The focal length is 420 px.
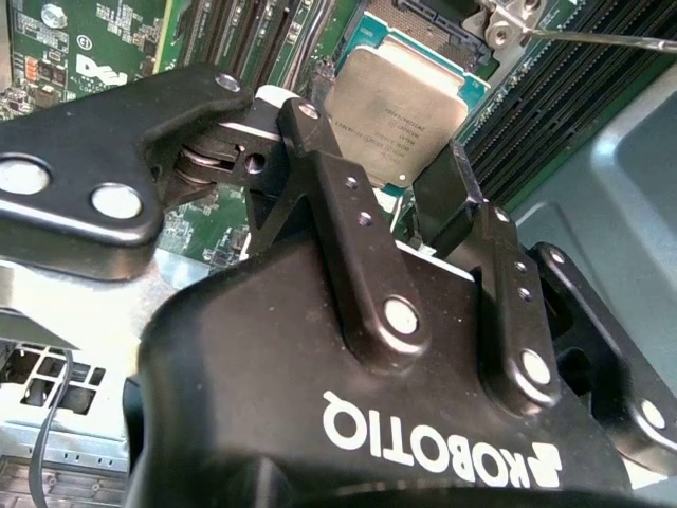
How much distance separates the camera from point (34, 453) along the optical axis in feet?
0.69

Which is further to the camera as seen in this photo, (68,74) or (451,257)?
(68,74)

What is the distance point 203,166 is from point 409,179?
0.243ft

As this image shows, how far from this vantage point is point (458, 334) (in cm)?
7.4

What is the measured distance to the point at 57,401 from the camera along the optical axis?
0.22 meters

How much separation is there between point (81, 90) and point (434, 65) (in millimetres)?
140

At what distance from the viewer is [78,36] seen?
0.15 metres

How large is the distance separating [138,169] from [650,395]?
10.3 centimetres

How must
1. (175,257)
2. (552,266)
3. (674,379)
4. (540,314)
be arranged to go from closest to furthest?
(540,314), (552,266), (674,379), (175,257)

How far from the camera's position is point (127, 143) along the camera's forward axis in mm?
66

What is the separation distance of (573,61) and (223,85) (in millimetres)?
135

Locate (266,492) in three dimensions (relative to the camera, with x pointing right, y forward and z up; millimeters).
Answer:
(-7, 44, -25)

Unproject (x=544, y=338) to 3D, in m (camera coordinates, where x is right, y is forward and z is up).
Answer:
(0.037, 0.076, -0.015)

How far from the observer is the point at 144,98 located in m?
0.08

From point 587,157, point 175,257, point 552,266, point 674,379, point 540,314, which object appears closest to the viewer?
point 540,314

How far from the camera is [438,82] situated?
120 millimetres

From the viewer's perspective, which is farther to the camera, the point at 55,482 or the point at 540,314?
the point at 55,482

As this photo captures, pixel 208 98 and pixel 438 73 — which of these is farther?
pixel 438 73

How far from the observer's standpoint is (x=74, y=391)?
0.744 ft

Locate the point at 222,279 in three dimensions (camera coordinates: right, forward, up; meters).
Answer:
(-0.017, 0.061, -0.004)

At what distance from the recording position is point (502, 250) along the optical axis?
0.308 feet

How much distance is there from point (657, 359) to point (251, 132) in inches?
5.55
